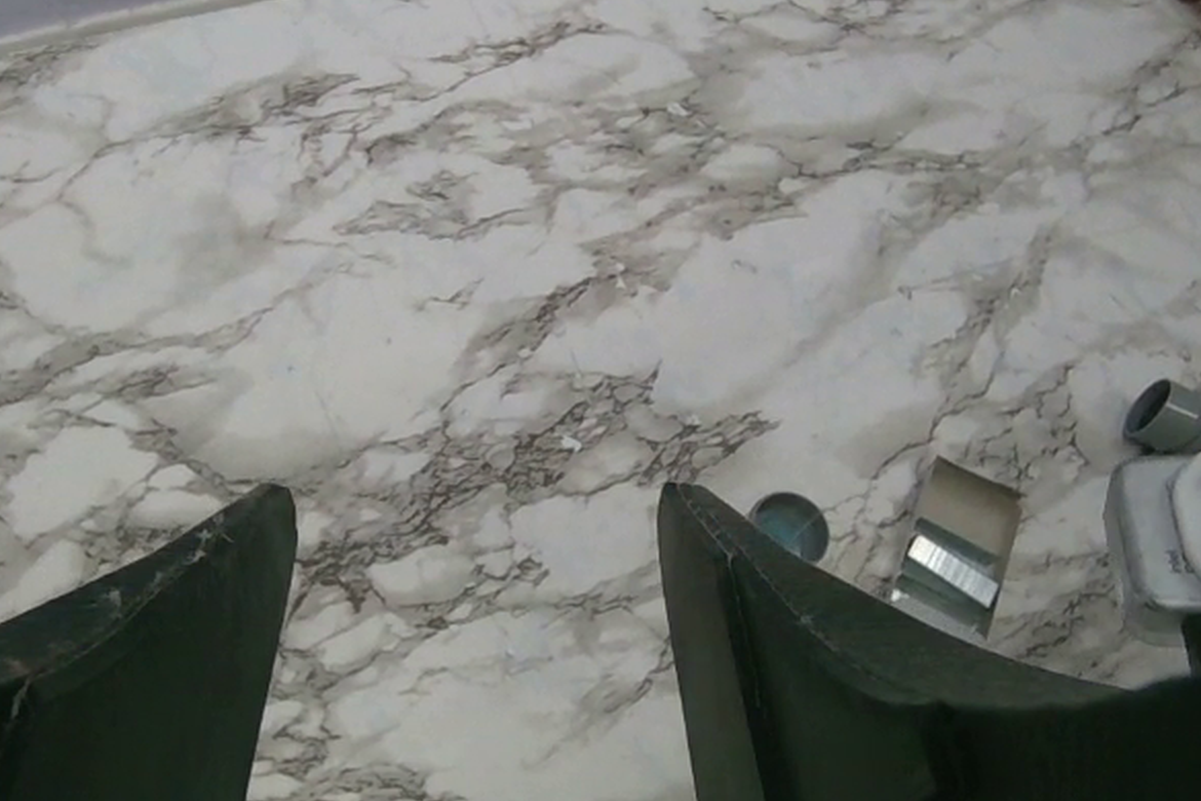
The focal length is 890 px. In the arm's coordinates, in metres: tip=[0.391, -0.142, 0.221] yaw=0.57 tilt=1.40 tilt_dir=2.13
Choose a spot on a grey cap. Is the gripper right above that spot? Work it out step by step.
Grey cap: pixel (1177, 424)
Where the gripper would land: (460, 724)
Offset right in the image: about 0.303 m
Offset up in the image: about 0.117 m
Image right, in the arm's axes = (cos(yaw), sin(yaw)) = (cos(0.57), sin(0.57)) = (0.842, 0.540)
Image up, in the arm's axes = (-sin(yaw), cos(yaw)) = (-0.540, 0.842)
Move = offset right * image right + offset up * image up = 0.303 * (0.842, 0.540) + 0.117 * (-0.540, 0.842) = (0.192, 0.262) m
Target = tip + move = (0.391, -0.142) + (0.192, 0.262) = (0.583, 0.120) m
Distance to move = sqrt(0.192^2 + 0.262^2) = 0.325 m
Lined up (within 0.02 m)? 0.325 >= 0.02, so no
